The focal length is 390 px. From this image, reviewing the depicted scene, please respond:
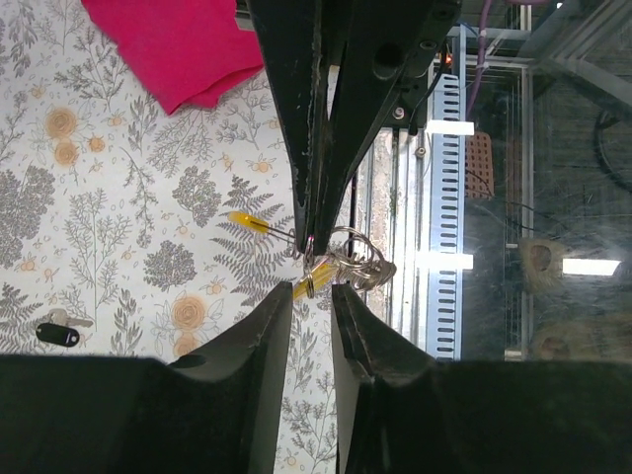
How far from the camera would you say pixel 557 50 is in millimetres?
483

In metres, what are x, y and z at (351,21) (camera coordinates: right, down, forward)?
(0.008, -0.054, 0.092)

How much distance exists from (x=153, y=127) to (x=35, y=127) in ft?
0.491

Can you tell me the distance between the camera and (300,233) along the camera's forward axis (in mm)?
147

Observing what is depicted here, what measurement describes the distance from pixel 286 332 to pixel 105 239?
0.406m

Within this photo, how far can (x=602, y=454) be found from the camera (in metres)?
0.029

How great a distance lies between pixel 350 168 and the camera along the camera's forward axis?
12.6 cm

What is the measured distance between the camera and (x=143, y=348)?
1.441 ft

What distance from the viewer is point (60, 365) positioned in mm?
33

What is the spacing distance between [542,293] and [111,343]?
504 mm

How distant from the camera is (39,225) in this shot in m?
0.458

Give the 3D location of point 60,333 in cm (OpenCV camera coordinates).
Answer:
(-29.7, 10.5, 43.8)

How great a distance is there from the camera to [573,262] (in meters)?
0.448

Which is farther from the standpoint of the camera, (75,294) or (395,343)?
(75,294)

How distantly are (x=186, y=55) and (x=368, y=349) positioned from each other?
1.567 feet

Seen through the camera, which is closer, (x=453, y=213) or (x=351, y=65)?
(x=351, y=65)

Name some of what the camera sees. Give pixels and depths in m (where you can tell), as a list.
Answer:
- slotted metal rail [441, 227]: 0.454 m
- yellow-headed key [251, 222]
- keyring [358, 267]
